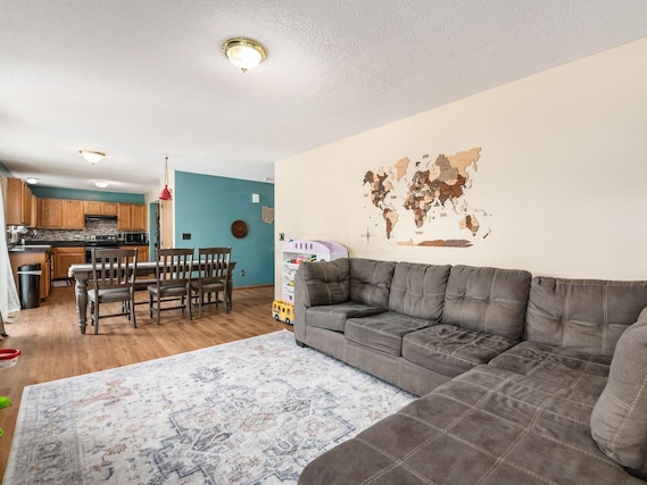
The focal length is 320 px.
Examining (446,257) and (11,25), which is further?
(446,257)

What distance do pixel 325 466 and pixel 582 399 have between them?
3.91 feet

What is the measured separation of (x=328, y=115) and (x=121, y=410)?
118 inches

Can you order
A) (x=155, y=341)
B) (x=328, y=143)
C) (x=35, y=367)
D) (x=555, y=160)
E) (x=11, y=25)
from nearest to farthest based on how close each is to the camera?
(x=11, y=25)
(x=555, y=160)
(x=35, y=367)
(x=155, y=341)
(x=328, y=143)

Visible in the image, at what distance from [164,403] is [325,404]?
1.12m

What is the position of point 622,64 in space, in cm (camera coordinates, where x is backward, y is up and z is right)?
(-208, 116, 194)

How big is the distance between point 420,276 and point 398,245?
0.62 m

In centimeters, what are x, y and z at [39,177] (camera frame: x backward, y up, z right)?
(-684, 138, -606)

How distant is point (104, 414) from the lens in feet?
6.86

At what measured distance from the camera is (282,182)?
522 cm

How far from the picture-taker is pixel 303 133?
3.84 meters

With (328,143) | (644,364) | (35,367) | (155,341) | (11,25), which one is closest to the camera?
(644,364)

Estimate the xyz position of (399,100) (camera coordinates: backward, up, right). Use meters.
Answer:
(-2.92, 1.29, 0.69)

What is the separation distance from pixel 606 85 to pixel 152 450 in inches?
141

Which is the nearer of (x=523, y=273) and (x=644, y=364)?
(x=644, y=364)

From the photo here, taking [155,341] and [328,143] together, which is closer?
[155,341]

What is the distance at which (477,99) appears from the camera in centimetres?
278

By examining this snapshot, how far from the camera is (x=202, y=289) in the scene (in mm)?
4491

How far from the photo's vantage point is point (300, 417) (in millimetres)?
2051

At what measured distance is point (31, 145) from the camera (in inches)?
172

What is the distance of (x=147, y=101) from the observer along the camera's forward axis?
2894 mm

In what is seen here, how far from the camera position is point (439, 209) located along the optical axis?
3057 mm

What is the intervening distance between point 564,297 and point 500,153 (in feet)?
4.00
